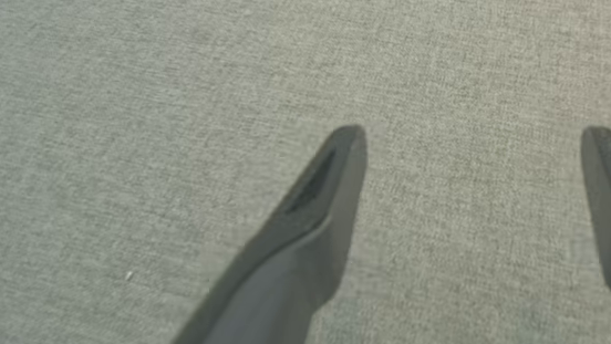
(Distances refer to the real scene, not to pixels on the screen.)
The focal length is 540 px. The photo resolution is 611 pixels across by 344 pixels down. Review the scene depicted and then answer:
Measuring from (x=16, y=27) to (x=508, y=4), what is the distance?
0.611 ft

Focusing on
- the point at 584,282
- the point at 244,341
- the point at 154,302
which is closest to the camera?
the point at 244,341

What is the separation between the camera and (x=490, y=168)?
157mm

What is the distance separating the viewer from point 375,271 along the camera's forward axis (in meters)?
0.15

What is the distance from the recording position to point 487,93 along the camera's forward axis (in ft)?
0.56

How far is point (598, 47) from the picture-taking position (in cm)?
17.3

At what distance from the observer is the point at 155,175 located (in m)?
0.18

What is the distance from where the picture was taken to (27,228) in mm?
180

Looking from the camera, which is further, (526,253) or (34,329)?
(34,329)

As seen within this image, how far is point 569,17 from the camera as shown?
183 millimetres

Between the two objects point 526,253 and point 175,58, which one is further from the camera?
point 175,58

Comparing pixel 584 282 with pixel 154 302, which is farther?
pixel 154 302

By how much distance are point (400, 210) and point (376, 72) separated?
0.175 ft

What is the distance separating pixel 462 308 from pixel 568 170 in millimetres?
53

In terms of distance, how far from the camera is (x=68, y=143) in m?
0.19

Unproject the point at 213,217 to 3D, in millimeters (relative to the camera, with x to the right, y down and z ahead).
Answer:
(-25, 12, 169)

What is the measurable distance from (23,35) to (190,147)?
0.09 metres

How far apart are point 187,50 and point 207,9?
22 mm

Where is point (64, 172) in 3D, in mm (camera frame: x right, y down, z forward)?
(-70, -1, 187)

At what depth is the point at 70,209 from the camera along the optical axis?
7.07 inches

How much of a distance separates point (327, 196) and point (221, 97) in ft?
0.36

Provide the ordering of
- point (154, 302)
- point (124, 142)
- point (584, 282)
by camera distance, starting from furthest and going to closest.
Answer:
point (124, 142) > point (154, 302) > point (584, 282)

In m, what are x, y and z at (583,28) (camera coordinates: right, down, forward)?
(0.101, -0.053, 0.179)
